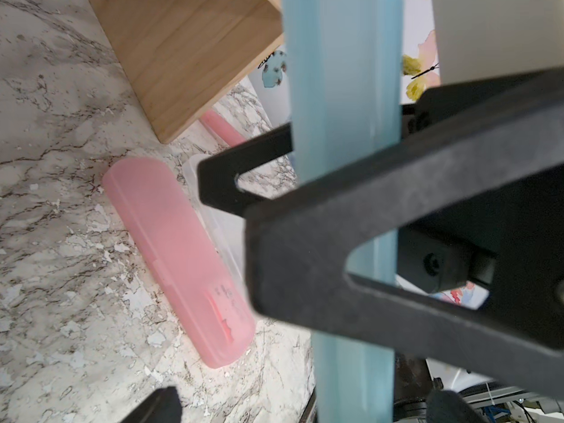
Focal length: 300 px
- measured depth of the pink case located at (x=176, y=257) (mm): 298
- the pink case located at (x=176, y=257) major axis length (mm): 220
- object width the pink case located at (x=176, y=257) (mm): 75
